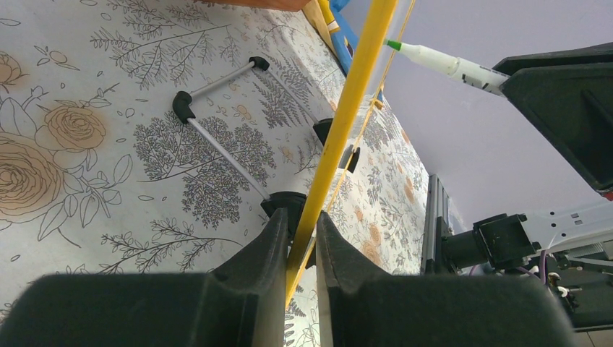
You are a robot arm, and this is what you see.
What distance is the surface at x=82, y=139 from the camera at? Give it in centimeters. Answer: 17.1cm.
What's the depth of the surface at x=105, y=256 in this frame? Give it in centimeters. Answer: 15.7cm.
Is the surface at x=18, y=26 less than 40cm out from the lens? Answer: Yes.
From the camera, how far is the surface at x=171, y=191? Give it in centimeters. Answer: 20.2cm.
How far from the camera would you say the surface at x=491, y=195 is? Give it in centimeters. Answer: 82.7cm.
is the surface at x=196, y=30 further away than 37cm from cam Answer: No.
